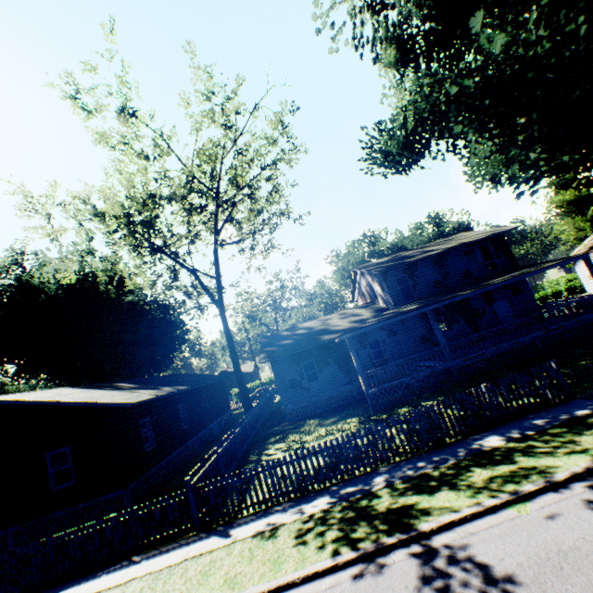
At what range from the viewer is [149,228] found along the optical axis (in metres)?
24.1

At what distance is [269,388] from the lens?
110ft

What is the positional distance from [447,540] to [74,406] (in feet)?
50.3

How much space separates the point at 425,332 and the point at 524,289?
27.3 feet

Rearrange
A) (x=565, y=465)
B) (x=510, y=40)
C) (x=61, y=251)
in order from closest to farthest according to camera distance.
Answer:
(x=565, y=465)
(x=510, y=40)
(x=61, y=251)

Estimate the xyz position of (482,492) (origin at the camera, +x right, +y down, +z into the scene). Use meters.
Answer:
(4.00, 4.22, 6.38)

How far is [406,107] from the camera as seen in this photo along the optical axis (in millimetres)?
18562

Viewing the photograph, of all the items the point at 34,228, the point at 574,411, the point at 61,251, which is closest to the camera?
the point at 574,411

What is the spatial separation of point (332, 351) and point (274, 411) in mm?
10020

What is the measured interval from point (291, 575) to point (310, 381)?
1564 centimetres

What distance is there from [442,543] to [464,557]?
511mm

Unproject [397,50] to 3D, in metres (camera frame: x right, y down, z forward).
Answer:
(5.64, -13.68, 16.48)

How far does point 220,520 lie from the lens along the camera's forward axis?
943cm

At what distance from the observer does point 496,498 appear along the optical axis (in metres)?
6.07

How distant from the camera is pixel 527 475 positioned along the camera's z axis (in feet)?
21.1

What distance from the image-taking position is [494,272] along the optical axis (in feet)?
74.1

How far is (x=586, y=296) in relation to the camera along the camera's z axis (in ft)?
59.7

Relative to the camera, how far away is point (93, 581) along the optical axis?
8.09 metres

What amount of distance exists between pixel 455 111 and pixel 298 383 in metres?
17.8

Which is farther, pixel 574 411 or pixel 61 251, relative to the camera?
pixel 61 251

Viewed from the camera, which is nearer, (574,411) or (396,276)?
(574,411)

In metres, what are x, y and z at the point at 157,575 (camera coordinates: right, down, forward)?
(-3.45, 6.91, 7.33)

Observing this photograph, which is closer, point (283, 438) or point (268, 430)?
point (283, 438)
